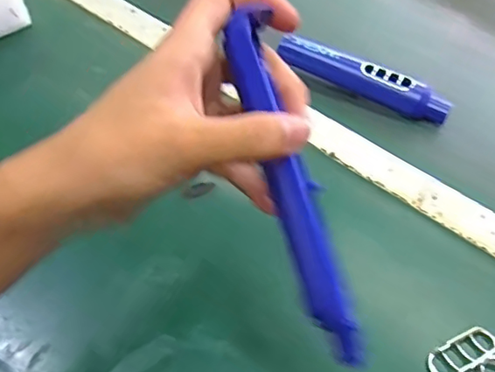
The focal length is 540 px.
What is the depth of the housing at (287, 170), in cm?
26.0
